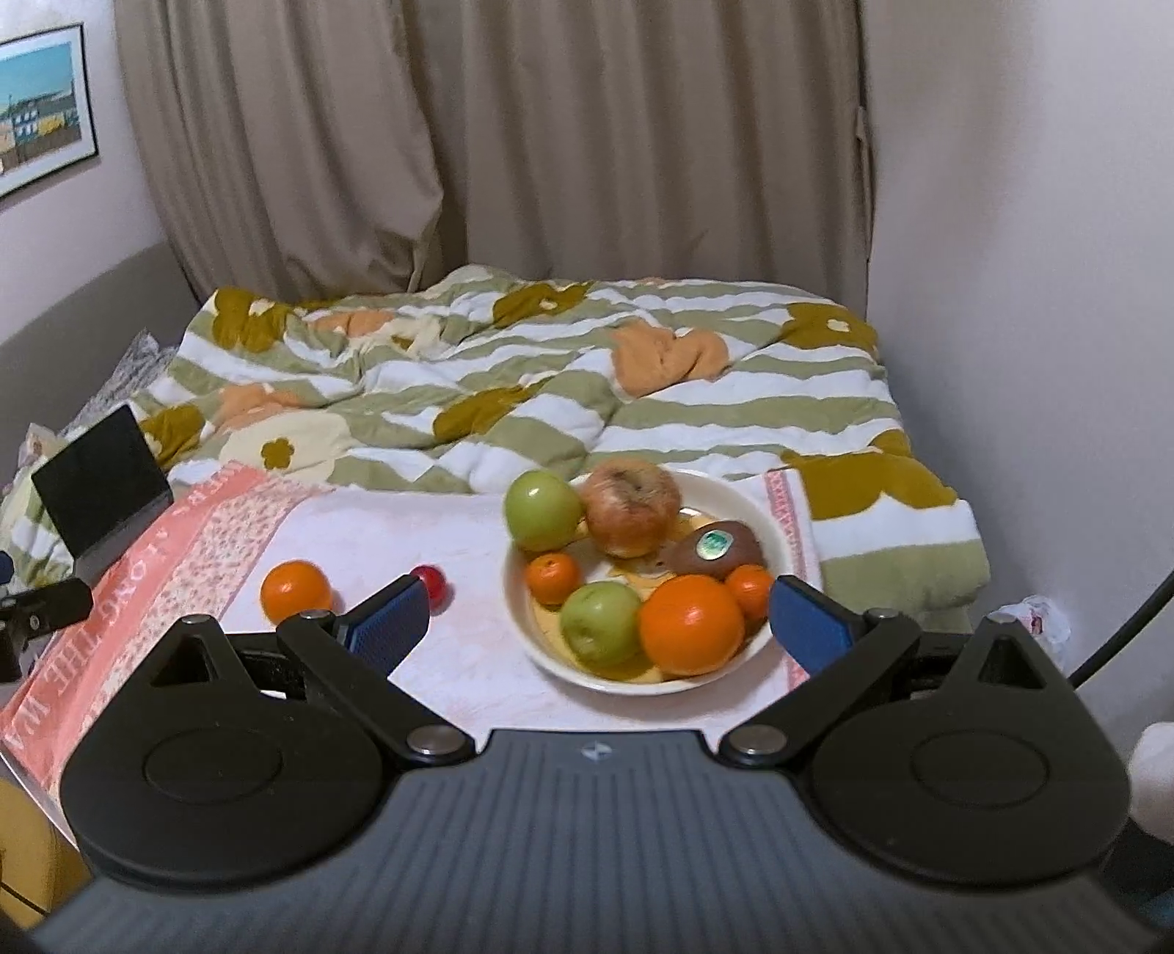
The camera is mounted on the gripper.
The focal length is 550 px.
Camera-relative depth: does the white bowl at pixel <711, 494> move closer or farther to get to the orange at pixel <690, 621>? Answer: closer
Is the orange at pixel <690, 621> too wide for the jaws at an opening of 0.03 metres? (Y/N) Answer: Y
Is the green apple at pixel <544, 508> too wide to go between the gripper's fingers at their full opening of 0.11 metres? (Y/N) Answer: N
The green apple at pixel <544, 508> needs to end up where the orange at pixel <690, 621> is; how far left/right, up/down and forward/back should it go by the camera's axes? Answer: 0.085 metres right, then 0.053 metres down, then 0.080 metres back
where is the kiwi at pixel <719, 548> relative to the orange at pixel <690, 621> in camera left/right, up/down, forward/back terms? Answer: 0.029 metres right, then 0.028 metres up, then 0.062 metres forward
